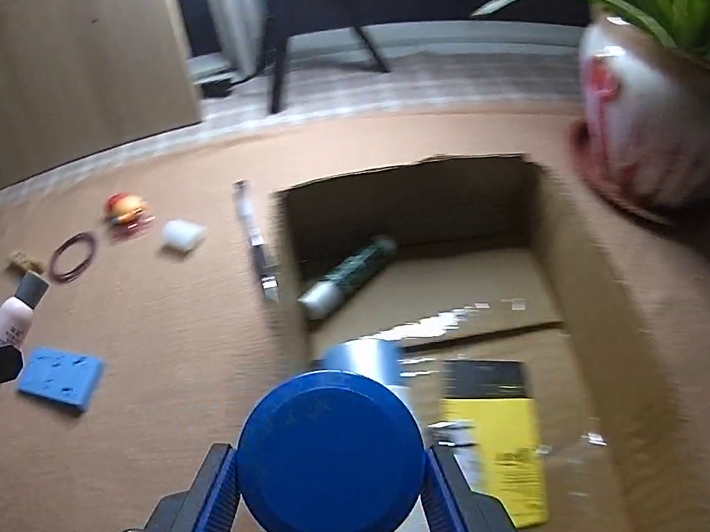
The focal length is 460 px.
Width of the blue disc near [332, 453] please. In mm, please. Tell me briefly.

The blue disc near [332, 453] is approximately 47 millimetres in width.

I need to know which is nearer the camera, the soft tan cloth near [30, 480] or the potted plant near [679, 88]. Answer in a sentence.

Of the potted plant near [679, 88] and the soft tan cloth near [30, 480], the one nearer the lens is the potted plant.

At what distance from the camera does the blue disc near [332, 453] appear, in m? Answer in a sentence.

The blue disc near [332, 453] lies at roughly 0.109 metres from the camera.

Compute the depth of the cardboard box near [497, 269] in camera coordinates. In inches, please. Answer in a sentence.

From the lens, the cardboard box near [497, 269] is about 11.0 inches away.

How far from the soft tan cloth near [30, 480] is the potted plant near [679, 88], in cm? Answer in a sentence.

The distance separating the potted plant near [679, 88] and the soft tan cloth near [30, 480] is roughly 49.3 centimetres.

